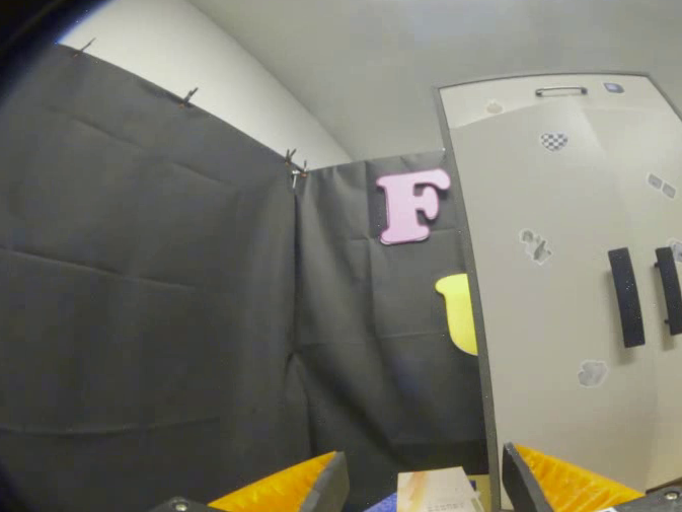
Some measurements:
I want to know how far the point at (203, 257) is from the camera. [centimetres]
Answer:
92.3
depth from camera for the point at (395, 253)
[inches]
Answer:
45.4
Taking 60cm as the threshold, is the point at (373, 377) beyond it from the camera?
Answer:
Yes
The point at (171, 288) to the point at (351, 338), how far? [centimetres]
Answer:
62.1
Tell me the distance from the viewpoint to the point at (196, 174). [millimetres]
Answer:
968
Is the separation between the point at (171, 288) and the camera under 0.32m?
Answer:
No
